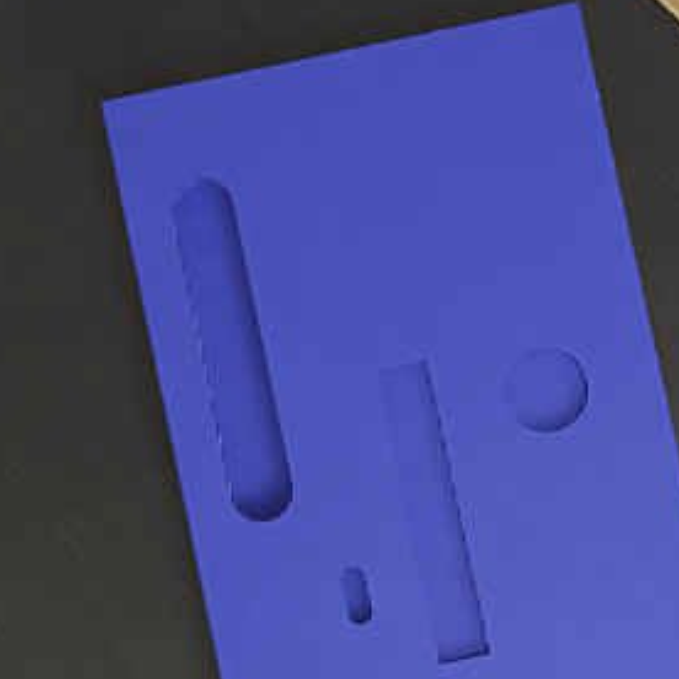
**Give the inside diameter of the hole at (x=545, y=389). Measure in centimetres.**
2.0 cm

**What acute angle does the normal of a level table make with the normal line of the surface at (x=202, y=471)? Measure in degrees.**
0 degrees

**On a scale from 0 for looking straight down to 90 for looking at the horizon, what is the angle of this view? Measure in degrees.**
4 degrees

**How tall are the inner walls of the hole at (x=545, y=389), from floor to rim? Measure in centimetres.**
0.3 cm

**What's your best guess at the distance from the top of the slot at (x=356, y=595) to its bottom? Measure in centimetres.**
0.4 cm

